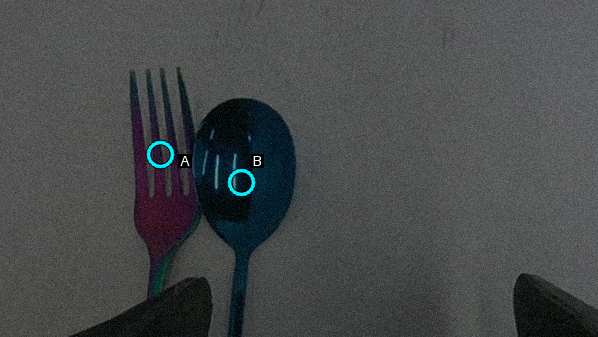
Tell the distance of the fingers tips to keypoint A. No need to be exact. 4 inches
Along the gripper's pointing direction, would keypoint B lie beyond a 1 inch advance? yep
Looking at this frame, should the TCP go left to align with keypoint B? yep
